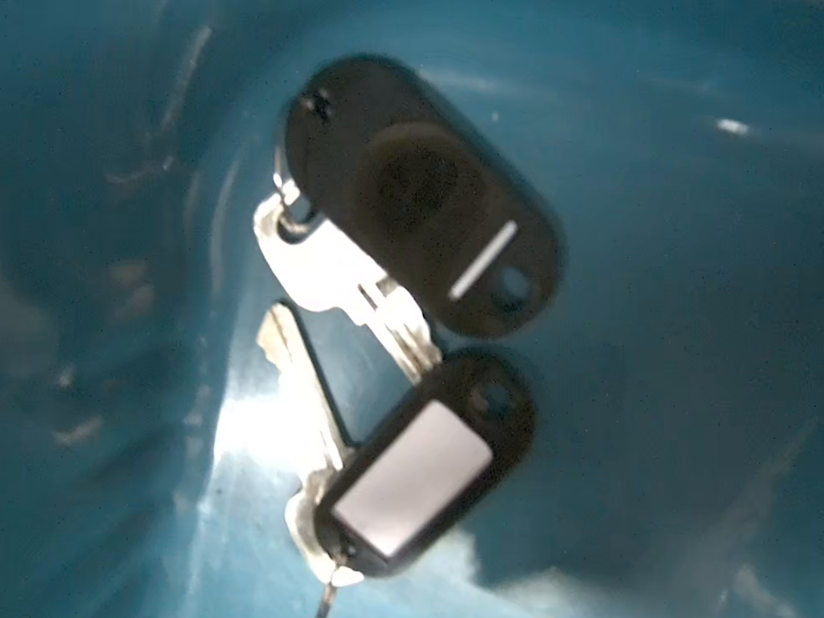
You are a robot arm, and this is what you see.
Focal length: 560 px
Along the camera's viewing axis, the black tag at [399, 172] is 84 mm out.
